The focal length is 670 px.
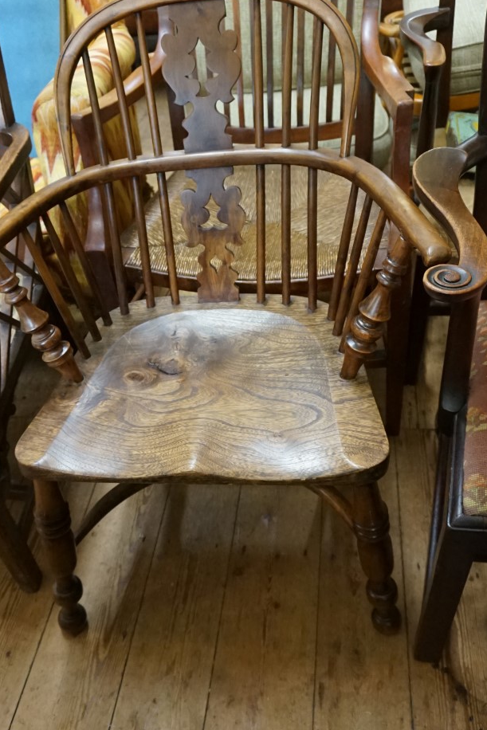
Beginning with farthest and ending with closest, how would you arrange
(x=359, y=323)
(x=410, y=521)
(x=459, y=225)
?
1. (x=410, y=521)
2. (x=359, y=323)
3. (x=459, y=225)

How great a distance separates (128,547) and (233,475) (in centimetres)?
57

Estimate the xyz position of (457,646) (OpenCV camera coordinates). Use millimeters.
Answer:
(378, 498, 1200)

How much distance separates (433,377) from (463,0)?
1.12 meters

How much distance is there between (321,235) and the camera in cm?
136

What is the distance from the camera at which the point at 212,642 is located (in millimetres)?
1242

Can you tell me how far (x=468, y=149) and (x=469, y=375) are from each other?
0.33 metres

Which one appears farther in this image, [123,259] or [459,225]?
[123,259]

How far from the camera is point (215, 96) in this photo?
107 cm

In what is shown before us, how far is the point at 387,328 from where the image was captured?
1375 mm

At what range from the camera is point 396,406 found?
58.8 inches

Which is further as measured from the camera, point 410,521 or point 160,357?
point 410,521

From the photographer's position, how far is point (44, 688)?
1.20 meters

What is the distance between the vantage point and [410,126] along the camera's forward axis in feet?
3.74

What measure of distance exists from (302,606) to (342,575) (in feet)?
0.34

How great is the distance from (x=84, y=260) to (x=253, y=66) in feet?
1.39

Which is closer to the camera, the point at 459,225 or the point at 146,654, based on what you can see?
the point at 459,225

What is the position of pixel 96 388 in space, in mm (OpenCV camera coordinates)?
(-238, 38, 1080)

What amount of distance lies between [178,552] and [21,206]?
2.50 feet

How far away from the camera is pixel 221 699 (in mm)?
1165

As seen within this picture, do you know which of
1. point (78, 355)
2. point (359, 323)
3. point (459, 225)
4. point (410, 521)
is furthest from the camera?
point (410, 521)

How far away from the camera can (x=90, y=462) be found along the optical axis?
0.96 meters

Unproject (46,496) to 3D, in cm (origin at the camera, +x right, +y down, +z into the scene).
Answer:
(-31, 21, 106)
